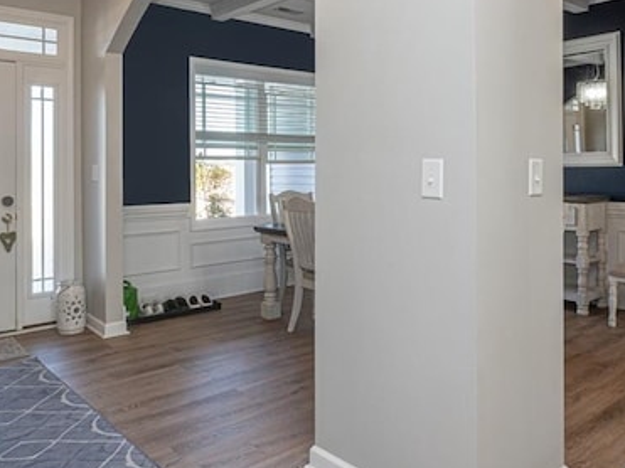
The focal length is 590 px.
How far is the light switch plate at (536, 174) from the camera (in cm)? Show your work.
Edges: (536, 157), (535, 196)
Physical size ≈ 13.4 cm
Apparent size = √((536 - 535)² + (196 - 157)²) = 39 px
Distance = focal length × physical size / apparent size = 590 × 13.4 / 39 = 202.7 cm
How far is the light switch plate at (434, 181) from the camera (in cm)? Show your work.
Edges: (433, 157), (432, 199)
Physical size ≈ 13.3 cm
Apparent size = √((433 - 432)² + (199 - 157)²) = 42 px
Distance = focal length × physical size / apparent size = 590 × 13.3 / 42 = 186.8 cm
